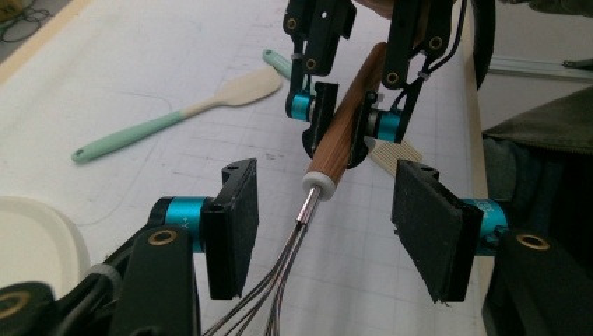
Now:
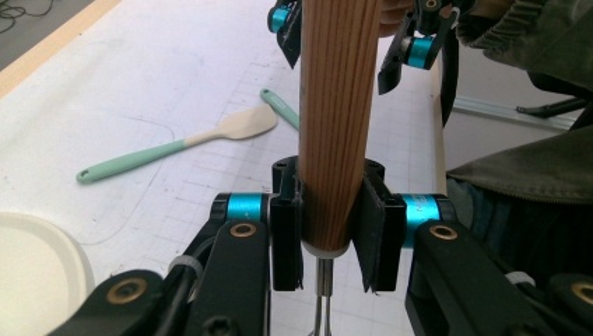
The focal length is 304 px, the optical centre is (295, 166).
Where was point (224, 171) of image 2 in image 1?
[224, 140]
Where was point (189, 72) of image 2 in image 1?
[187, 40]
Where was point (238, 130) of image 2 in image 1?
[238, 96]
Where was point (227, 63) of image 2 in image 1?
[226, 28]
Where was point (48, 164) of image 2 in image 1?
[45, 146]
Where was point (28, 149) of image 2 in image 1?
[27, 132]
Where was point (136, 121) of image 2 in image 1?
[132, 95]
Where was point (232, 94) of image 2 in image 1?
[233, 59]
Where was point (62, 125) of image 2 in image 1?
[59, 106]
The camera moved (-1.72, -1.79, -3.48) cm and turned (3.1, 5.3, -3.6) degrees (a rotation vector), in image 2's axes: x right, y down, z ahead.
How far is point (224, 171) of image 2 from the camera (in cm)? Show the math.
Match in image 1: (224, 140)
Lens distortion: small
Without the rotation = (224, 140) rotated by (-3.1, -5.3, 3.6) degrees = (195, 151)
Parallax in x = 195 - 224 = -29 px
Pixels from centre = 195 - 295 = -100 px
Depth = (focal length * move right - pixels from centre * move ahead) / parallax = (304 * (-1.72) - (-100) * (-3.48)) / (-29) = (-522.88 - 348) / (-29) = -870.88 / (-29) = 30.0 cm
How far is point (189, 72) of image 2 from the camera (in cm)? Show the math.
Match in image 1: (187, 40)
Lens distortion: small
Without the rotation = (187, 40) rotated by (-3.1, -5.3, 3.6) degrees = (165, 47)
Parallax in y = 47 - 72 = -25 px
Pixels from centre = 47 - 166 = -119 px
Depth = (focal length * move down - pixels from centre * move ahead) / parallax = (304 * (-1.79) - (-119) * (-3.48)) / (-25) = (-544.16 - 414.12) / (-25) = -958.28 / (-25) = 38.3 cm
